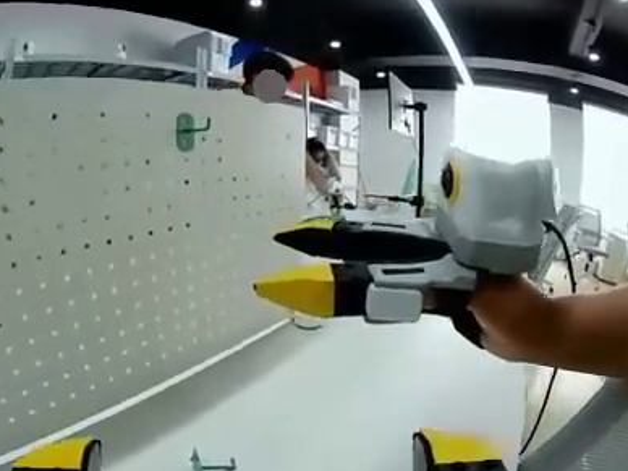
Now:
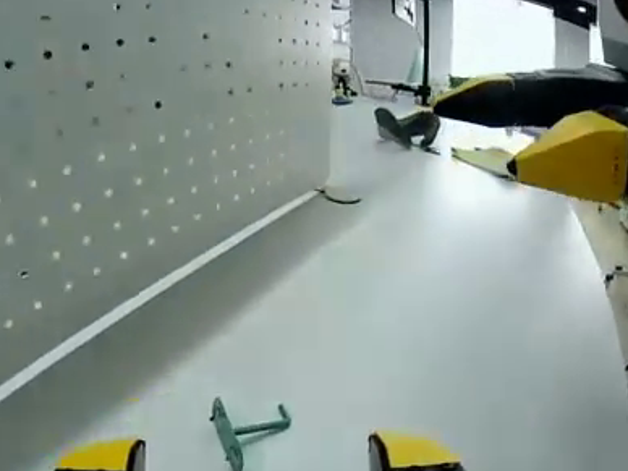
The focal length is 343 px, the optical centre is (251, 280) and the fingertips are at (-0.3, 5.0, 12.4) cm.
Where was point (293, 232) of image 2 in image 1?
[267, 351]
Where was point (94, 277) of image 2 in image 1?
[93, 372]
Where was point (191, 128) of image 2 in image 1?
[188, 270]
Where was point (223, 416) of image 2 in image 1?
[196, 458]
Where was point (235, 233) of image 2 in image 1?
[224, 348]
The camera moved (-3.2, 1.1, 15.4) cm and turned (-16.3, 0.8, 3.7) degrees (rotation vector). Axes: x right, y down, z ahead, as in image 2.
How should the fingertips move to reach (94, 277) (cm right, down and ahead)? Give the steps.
Match in image 1: (93, 372)
Lens distortion: too large to triangulate
Depth by eye ≈ 23.3 cm
Right of the camera ≈ -11.5 cm
Down from the camera ≈ -0.2 cm
From the fingertips = (right, down, depth) - fingertips = (-11.5, -0.2, 23.3) - (-0.3, 5.0, 12.4) = (-11.2, -5.2, 10.9) cm
Would closing now pinch that exact spot? no
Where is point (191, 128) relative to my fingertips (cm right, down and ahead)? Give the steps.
Match in image 1: (188, 270)
Lens distortion: too large to triangulate
Depth by eye ≈ 25.2 cm
Right of the camera ≈ -4.8 cm
Down from the camera ≈ -12.1 cm
From the fingertips = (right, down, depth) - fingertips = (-4.8, -12.1, 25.2) - (-0.3, 5.0, 12.4) = (-4.5, -17.1, 12.8) cm
Would closing now pinch that exact spot? no
